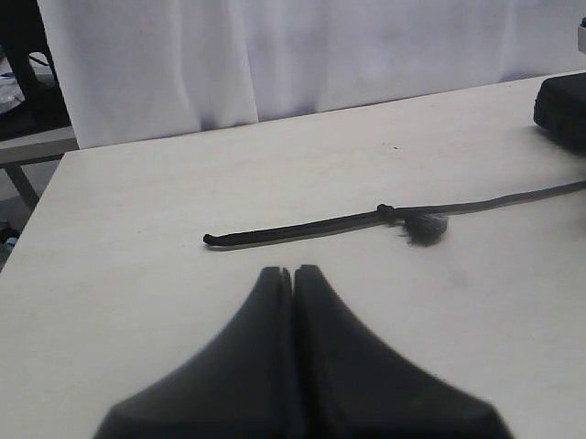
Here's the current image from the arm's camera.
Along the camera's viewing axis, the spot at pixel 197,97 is 64 centimetres out.
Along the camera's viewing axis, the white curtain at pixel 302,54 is 64 centimetres out.
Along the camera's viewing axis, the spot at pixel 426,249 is 40 centimetres out.
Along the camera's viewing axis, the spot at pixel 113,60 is 59 centimetres out.
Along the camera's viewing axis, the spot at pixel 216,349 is 8 centimetres out.
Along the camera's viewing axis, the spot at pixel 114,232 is 46 centimetres out.
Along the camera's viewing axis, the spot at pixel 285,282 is 11 centimetres out.
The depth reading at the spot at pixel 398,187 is 48 centimetres.
